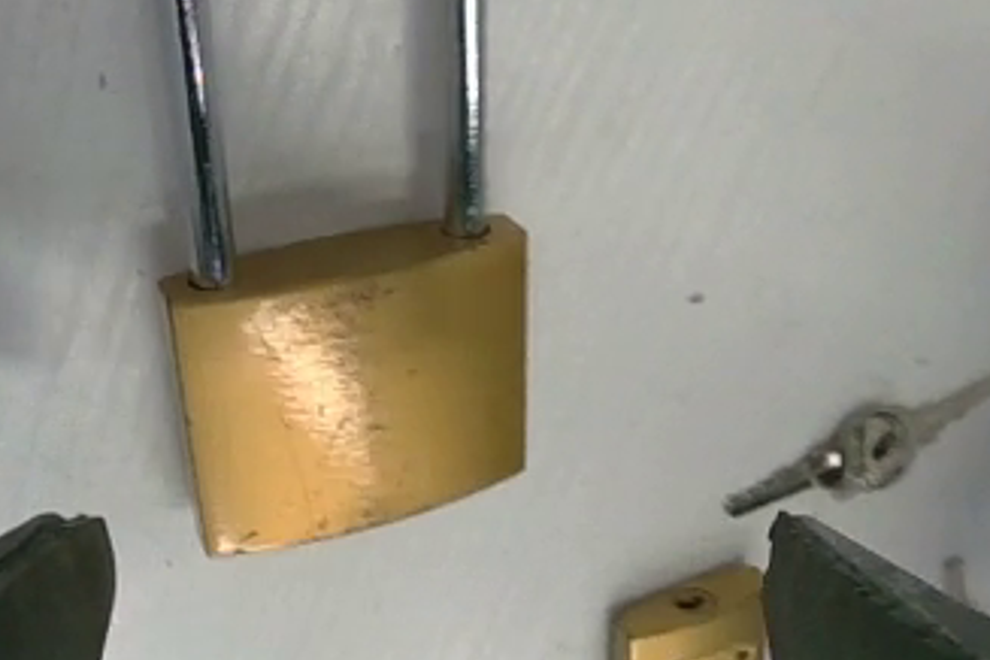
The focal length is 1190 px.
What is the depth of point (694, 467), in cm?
24.4
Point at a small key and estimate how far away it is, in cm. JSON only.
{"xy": [876, 440], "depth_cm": 26.0}
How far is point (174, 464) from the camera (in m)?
0.192
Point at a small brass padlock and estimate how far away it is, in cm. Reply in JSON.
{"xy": [688, 640], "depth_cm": 25.1}
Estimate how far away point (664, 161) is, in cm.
20.4
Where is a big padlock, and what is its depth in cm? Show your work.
Pixel: (346, 364)
Edges: (193, 159), (484, 119)
Span in pixels = sqrt((484 - 193)^2 + (159 - 119)^2) = 294 px
Real span ≈ 4.5 cm
Depth = focal length * real span / span in pixels = 1190 * 4.5 / 294 = 18.2 cm
